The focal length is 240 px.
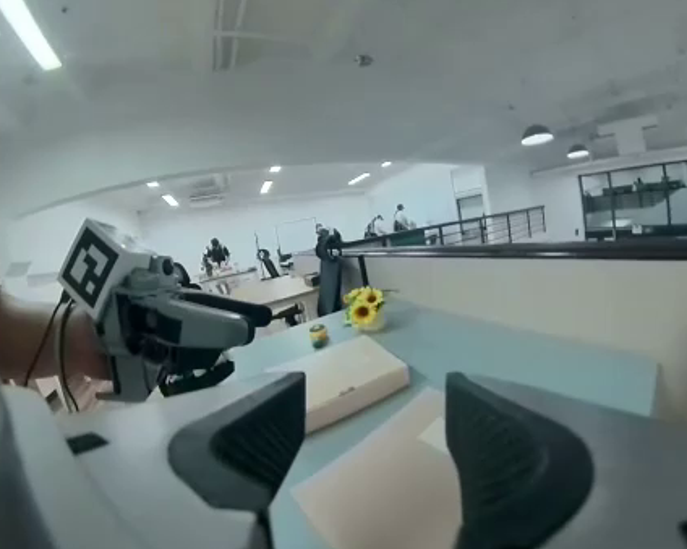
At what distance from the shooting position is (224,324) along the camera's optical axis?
7.40 inches

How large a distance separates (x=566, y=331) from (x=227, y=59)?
11.475 feet

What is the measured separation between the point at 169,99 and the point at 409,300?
315.5 cm

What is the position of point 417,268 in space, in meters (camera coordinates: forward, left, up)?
(1.042, -0.326, 0.026)

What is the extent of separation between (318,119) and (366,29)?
125.0 centimetres

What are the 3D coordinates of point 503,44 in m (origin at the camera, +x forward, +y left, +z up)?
(1.978, -2.061, 3.077)

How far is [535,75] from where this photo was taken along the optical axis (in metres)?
2.386

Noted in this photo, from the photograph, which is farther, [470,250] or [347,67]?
[347,67]

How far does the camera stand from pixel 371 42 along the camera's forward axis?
7.198ft

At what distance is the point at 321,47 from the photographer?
7.187 ft

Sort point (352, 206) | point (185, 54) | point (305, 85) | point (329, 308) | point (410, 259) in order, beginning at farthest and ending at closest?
point (352, 206), point (305, 85), point (185, 54), point (329, 308), point (410, 259)

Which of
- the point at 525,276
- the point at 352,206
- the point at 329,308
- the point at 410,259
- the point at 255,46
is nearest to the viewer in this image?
the point at 525,276

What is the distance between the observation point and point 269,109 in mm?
2473

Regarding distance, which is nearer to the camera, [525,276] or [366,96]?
[525,276]

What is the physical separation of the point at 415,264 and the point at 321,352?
22.73 inches

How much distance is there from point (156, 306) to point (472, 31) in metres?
3.856

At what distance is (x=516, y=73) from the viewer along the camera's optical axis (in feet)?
8.053

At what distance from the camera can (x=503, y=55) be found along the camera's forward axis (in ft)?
7.125

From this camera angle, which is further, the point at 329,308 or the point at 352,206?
the point at 352,206

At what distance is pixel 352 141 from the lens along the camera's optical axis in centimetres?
298.4

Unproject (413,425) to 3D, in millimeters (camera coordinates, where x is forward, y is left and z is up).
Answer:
(402, -121, -280)

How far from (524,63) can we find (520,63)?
61 mm

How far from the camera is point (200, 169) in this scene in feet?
7.584
